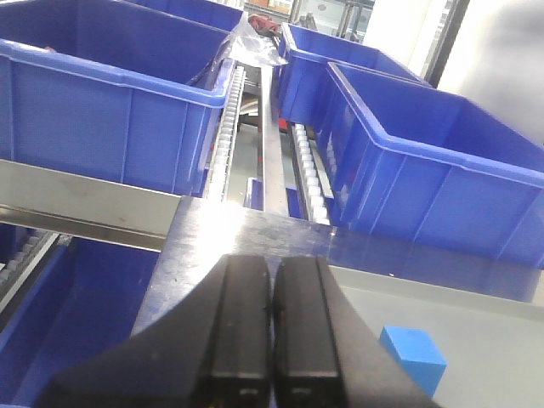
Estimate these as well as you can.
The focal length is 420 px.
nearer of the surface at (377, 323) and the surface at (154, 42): surface at (377, 323)
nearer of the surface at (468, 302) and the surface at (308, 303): surface at (308, 303)
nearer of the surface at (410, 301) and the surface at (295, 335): surface at (295, 335)
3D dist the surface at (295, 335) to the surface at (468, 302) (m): 0.434
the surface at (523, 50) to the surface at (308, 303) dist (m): 1.160
